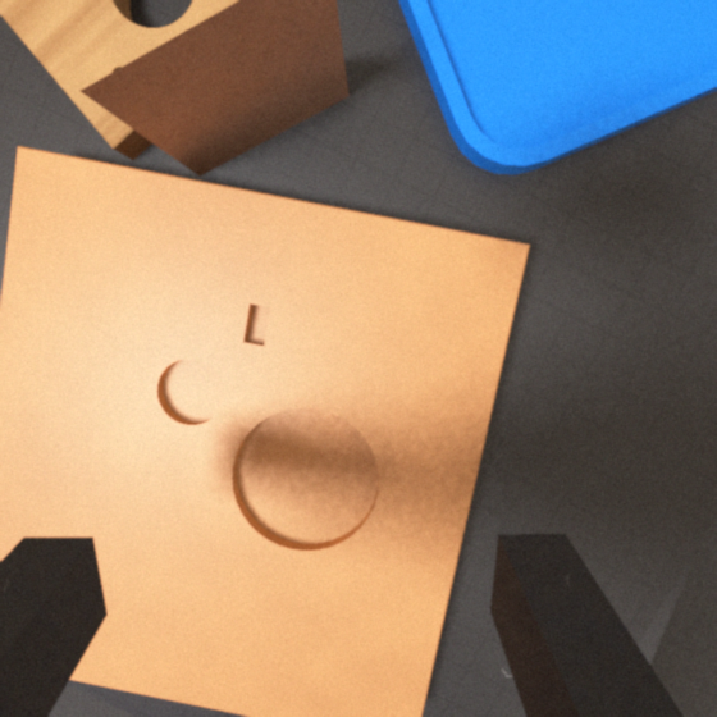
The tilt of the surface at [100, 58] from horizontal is 0 degrees.
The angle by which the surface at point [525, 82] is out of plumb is 90 degrees.
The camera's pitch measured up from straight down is 7 degrees.
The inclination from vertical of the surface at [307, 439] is 90 degrees.
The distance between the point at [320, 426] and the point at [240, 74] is 4 inches.
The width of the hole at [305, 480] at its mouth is 2 inches.
